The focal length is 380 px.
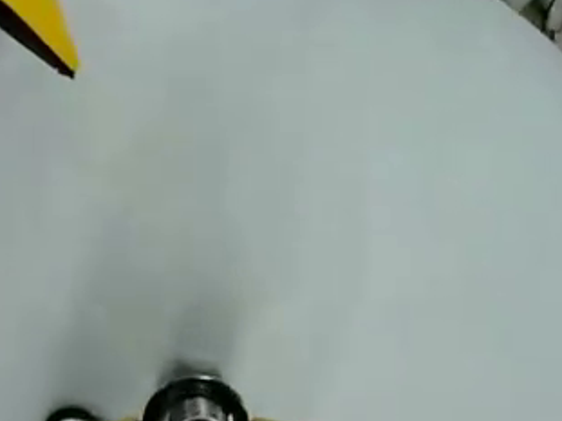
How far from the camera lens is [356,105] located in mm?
221

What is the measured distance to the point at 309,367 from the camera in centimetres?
17.7

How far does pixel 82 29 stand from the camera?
19.1 centimetres

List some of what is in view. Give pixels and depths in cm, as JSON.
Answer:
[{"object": "washer", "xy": [196, 420], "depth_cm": 9.5}]

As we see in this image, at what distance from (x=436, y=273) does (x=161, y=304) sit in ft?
0.50

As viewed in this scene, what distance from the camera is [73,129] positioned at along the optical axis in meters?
0.17

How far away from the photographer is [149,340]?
0.526 feet

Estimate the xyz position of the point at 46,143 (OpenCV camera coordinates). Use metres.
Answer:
(-0.119, -0.038, 0.169)

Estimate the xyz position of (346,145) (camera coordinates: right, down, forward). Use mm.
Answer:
(37, -36, 212)

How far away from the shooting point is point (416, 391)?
19.0 centimetres

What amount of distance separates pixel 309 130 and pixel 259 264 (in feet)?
0.26

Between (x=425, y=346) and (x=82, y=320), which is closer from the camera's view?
(x=82, y=320)

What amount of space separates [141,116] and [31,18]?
3.68 inches

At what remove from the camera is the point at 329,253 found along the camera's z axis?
0.19 m

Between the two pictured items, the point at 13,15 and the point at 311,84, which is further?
the point at 311,84

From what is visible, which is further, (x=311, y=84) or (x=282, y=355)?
(x=311, y=84)

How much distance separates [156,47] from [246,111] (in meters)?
0.07

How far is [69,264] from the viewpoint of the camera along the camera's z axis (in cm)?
15.9
